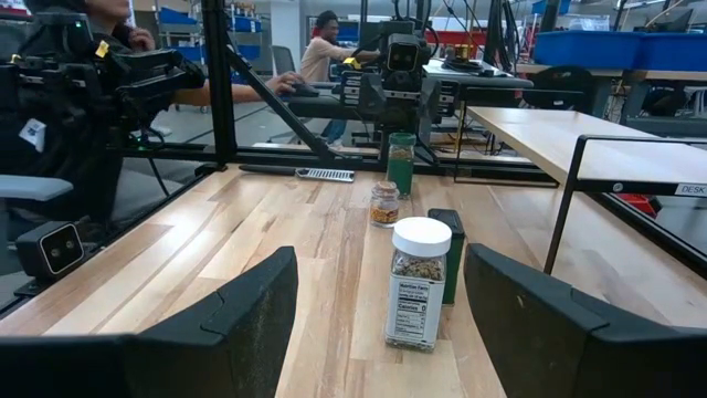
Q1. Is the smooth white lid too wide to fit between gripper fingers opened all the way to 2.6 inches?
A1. No

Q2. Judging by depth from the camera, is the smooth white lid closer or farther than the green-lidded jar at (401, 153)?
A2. closer

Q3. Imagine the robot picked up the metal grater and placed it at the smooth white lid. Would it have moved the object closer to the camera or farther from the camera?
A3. closer

